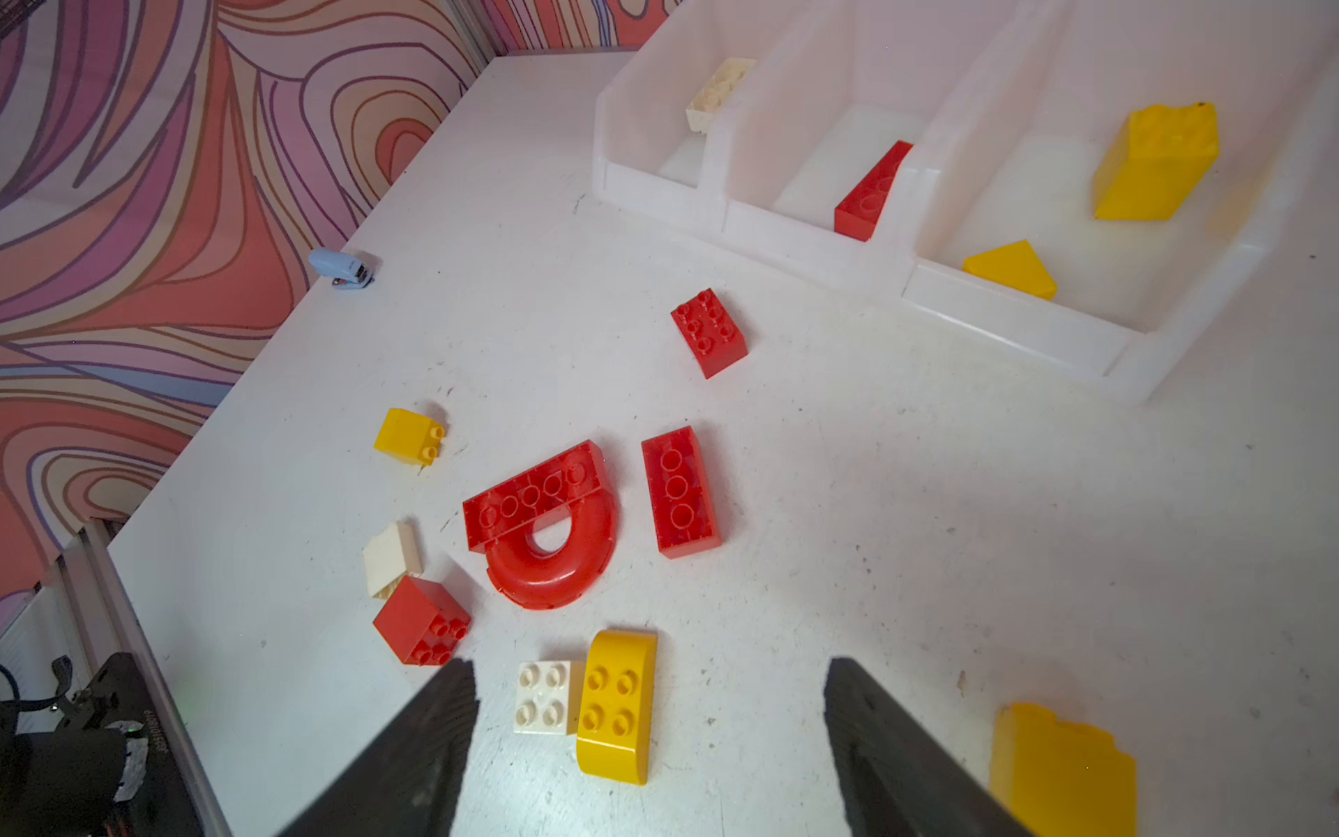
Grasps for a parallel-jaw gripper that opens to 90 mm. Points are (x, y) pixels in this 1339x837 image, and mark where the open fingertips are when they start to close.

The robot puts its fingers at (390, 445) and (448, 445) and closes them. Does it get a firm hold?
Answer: Yes

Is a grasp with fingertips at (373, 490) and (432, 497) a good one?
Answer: No

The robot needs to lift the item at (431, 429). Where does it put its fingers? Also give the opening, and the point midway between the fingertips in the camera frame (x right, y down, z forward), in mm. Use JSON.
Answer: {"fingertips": [[395, 494], [435, 395]], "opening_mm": 81, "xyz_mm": [-184, 18, 377]}

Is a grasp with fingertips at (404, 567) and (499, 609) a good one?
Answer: No

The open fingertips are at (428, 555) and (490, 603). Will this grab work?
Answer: No

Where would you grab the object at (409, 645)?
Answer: [[423, 690], [439, 564]]

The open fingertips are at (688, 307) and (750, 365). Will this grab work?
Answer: Yes

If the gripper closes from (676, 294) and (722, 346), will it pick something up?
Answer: No

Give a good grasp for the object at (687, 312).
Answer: [[676, 359], [744, 315]]

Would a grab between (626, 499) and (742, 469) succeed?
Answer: Yes

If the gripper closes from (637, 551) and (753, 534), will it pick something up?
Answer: Yes

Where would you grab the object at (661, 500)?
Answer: [[642, 509], [728, 483]]

